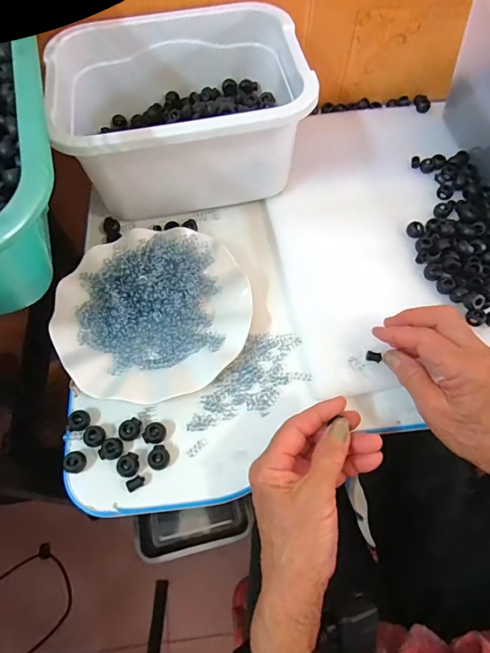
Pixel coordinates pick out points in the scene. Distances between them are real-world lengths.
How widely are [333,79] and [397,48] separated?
0.270ft

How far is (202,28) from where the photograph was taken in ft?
1.427

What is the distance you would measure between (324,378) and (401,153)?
322mm

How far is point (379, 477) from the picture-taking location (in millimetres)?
463

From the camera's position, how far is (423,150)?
1.660 feet

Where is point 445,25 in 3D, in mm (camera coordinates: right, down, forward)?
(241, -362, 484)

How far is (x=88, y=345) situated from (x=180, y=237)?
14.1cm

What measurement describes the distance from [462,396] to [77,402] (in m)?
0.321

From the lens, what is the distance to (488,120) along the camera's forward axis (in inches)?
17.65

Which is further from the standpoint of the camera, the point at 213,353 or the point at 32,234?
the point at 213,353

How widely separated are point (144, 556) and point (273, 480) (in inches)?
26.73

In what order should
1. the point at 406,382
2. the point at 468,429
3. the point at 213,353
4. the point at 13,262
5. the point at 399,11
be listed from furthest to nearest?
1. the point at 399,11
2. the point at 213,353
3. the point at 406,382
4. the point at 468,429
5. the point at 13,262

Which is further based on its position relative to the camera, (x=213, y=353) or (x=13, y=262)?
(x=213, y=353)

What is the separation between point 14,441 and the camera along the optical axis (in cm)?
48.4

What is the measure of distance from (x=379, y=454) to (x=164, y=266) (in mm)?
257

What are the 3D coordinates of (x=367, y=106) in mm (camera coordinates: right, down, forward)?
(168, -302, 552)

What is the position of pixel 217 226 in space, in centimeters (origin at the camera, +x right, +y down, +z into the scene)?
(-3.1, -11.2, 45.7)

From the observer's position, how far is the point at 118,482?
332mm

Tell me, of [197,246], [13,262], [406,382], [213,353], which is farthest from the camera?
[197,246]

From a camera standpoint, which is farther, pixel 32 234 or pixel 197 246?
pixel 197 246

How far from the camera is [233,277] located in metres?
0.405

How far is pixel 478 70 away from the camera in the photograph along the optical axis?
439 mm

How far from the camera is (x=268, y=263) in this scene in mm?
438
